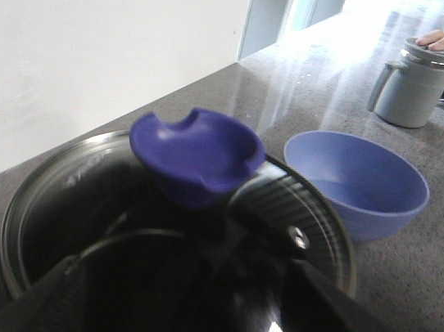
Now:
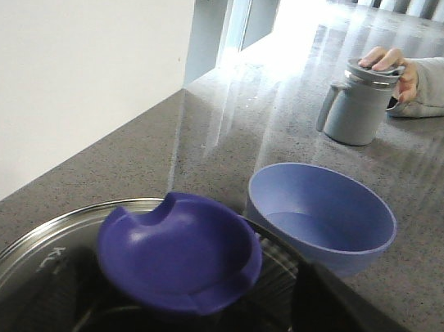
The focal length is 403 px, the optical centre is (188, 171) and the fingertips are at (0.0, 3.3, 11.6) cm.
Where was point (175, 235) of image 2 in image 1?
[195, 140]
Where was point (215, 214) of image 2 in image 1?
[231, 127]
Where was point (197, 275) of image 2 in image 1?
[207, 168]
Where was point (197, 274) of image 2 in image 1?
[207, 167]
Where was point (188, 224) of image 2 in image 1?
[207, 134]
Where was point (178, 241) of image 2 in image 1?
[197, 144]
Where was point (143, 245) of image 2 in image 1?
[167, 142]
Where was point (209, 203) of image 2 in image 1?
[227, 119]
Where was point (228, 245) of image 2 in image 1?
[238, 151]
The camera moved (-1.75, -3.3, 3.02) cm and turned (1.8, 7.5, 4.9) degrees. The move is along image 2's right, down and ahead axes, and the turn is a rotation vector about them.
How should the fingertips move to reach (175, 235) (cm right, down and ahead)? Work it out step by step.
In image 1: (195, 140)
Lens distortion: small
With the camera's turn undone = (195, 140) rotated by (-1.8, -7.5, -4.9) degrees = (140, 154)
Shift in y = 154 - 235 = -81 px
Pixels from centre = 154 - 171 = -17 px
Depth = (focal length * move down - pixels from centre * move ahead) / shift = (403 * (-3.3) - (-17) * 3.02) / (-81) = (-1329.9 - (-51.34)) / (-81) = -1278.56 / (-81) = 15.8 cm
Right of the camera = (x - centre x) * depth / focal length = (175 - 188) * 15.8 / 403 = -0.5 cm
Down from the camera = (y - centre y) * depth / focal length = (235 - 171) * 15.8 / 403 = 2.5 cm
Offset = (right, down, depth) - fingertips = (-0.5, 2.5, 15.8) - (0.0, 3.3, 11.6) = (-0.5, -0.8, 4.2) cm
Between the fingers? no
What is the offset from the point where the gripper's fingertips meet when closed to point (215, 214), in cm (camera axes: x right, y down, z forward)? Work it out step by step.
In image 1: (231, 127)
Lens distortion: small
With the camera's turn undone = (231, 127) rotated by (-1.8, -7.5, -4.9) degrees = (175, 139)
Shift in y = 139 - 214 = -75 px
Pixels from centre = 139 - 171 = -32 px
Depth = (focal length * move down - pixels from centre * move ahead) / shift = (403 * (-3.3) - (-32) * 3.02) / (-75) = (-1329.9 - (-96.64)) / (-75) = -1233.26 / (-75) = 16.4 cm
Right of the camera = (x - centre x) * depth / focal length = (215 - 188) * 16.4 / 403 = 1.1 cm
Down from the camera = (y - centre y) * depth / focal length = (214 - 171) * 16.4 / 403 = 1.7 cm
Offset = (right, down, depth) - fingertips = (1.1, 1.7, 16.4) - (0.0, 3.3, 11.6) = (1.1, -1.6, 4.8) cm
Between the fingers? no
